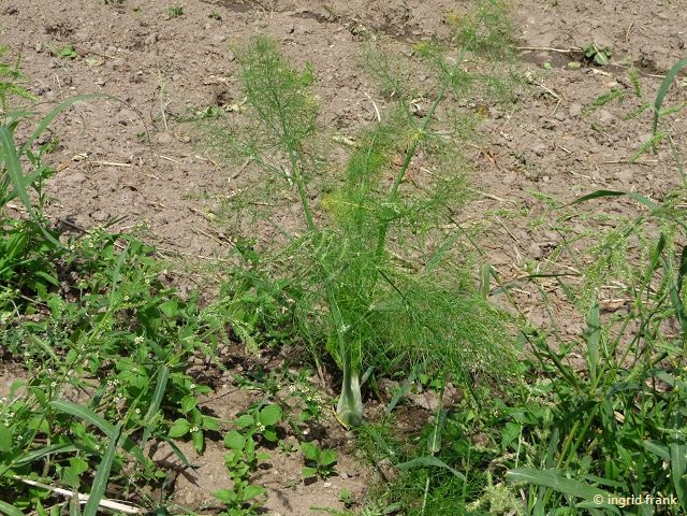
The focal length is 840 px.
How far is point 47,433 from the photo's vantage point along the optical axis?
7.32ft

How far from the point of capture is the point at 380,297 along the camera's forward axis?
2404mm

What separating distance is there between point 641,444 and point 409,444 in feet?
2.13

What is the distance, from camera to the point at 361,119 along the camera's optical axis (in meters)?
3.65

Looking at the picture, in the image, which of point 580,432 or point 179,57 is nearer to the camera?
point 580,432

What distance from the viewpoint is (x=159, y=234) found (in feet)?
10.0

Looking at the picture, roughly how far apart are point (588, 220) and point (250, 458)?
5.55 feet

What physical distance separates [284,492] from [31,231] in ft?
3.90

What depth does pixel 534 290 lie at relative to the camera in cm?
308

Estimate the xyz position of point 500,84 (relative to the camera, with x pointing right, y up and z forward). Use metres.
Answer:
(0.48, 0.53, 2.57)

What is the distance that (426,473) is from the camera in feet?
7.43

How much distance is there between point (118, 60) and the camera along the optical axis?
3.82 metres

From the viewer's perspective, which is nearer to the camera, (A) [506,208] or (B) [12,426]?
(B) [12,426]

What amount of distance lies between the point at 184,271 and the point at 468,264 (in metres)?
1.01

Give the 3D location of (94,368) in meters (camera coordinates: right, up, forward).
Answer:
(-0.71, -0.31, 2.39)

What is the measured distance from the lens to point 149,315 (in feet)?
8.27

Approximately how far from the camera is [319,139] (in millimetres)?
3254

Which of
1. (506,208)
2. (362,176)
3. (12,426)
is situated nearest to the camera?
(12,426)

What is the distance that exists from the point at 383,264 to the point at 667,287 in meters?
0.75

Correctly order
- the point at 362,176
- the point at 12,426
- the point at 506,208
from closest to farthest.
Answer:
the point at 12,426 → the point at 362,176 → the point at 506,208

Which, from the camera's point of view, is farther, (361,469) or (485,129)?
(485,129)

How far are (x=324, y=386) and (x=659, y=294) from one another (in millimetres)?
1090

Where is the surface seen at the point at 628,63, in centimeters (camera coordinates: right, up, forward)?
(135, 92, 397)
